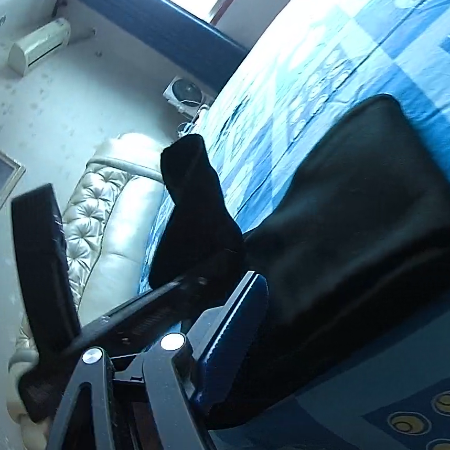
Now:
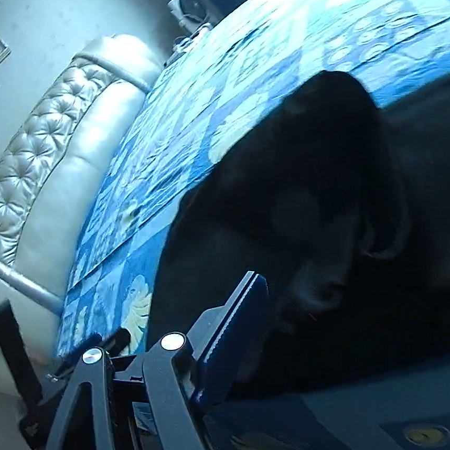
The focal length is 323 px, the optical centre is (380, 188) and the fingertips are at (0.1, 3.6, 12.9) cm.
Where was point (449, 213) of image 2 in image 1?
[346, 227]
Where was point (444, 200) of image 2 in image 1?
[343, 217]
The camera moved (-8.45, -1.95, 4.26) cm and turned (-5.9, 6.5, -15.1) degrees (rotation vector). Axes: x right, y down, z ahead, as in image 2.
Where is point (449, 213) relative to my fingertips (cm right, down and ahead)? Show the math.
Same point in image 1: (346, 227)
Lens distortion: small
With the camera's turn undone = (346, 227) rotated by (5.9, -6.5, 15.1) degrees = (304, 179)
Disparity in x = 304 − 449 = -145 px
Pixels from centre = 304 − 380 = -76 px
Depth = (focal length × move right − pixels from centre × move ahead) / disparity = (323 × (-8.45) − (-76) × 4.26) / (-145) = (-2729.35 − (-323.76)) / (-145) = -2405.59 / (-145) = 16.6 cm
Right of the camera = (x − centre x) × depth / focal length = (449 − 380) × 16.6 / 323 = 3.5 cm
Down from the camera = (y − centre y) × depth / focal length = (213 − 188) × 16.6 / 323 = 1.3 cm
Offset = (right, down, depth) − fingertips = (3.5, 1.3, 16.6) − (0.1, 3.6, 12.9) = (3.4, -2.3, 3.7) cm
Between the fingers? no
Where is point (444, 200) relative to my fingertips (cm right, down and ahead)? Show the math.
Same point in image 1: (343, 217)
Lens distortion: small
With the camera's turn undone = (343, 217) rotated by (5.9, -6.5, 15.1) degrees = (304, 169)
Disparity in x = 304 − 444 = -140 px
Pixels from centre = 304 − 380 = -76 px
Depth = (focal length × move right − pixels from centre × move ahead) / disparity = (323 × (-8.45) − (-76) × 4.26) / (-140) = (-2729.35 − (-323.76)) / (-140) = -2405.59 / (-140) = 17.2 cm
Right of the camera = (x − centre x) × depth / focal length = (444 − 380) × 17.2 / 323 = 3.4 cm
Down from the camera = (y − centre y) × depth / focal length = (200 − 188) × 17.2 / 323 = 0.6 cm
Offset = (right, down, depth) − fingertips = (3.4, 0.6, 17.2) − (0.1, 3.6, 12.9) = (3.3, -3.0, 4.3) cm
Between the fingers? no
